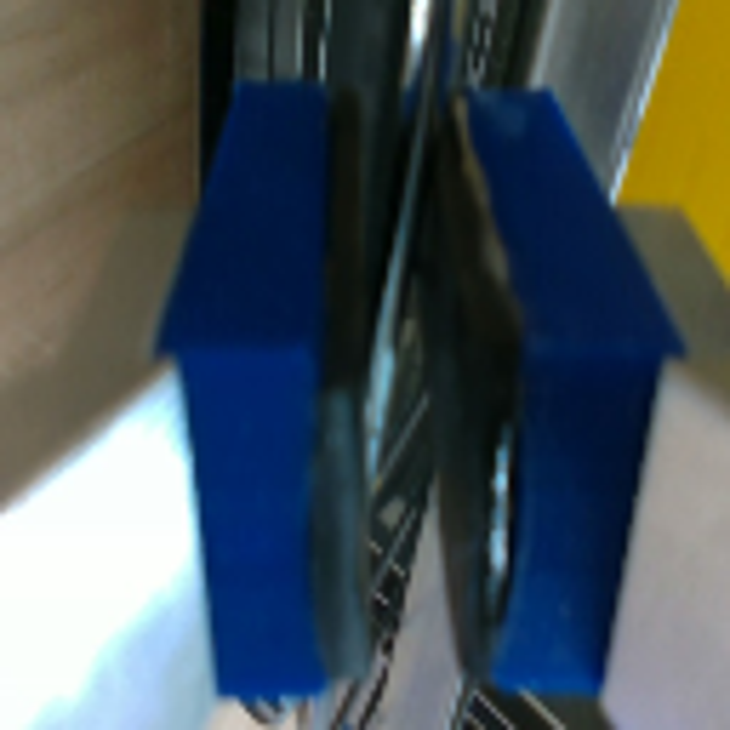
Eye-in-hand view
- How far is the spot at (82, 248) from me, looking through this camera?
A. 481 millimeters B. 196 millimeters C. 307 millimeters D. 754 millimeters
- B
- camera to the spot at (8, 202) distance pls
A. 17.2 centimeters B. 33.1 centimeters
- A
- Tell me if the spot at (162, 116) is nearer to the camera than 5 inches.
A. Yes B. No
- B
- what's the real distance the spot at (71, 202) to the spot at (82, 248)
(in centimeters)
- 1.1 centimeters
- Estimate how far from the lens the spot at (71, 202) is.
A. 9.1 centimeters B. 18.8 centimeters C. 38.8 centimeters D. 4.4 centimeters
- B
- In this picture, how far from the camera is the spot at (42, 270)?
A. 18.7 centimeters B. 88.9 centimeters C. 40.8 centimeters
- A
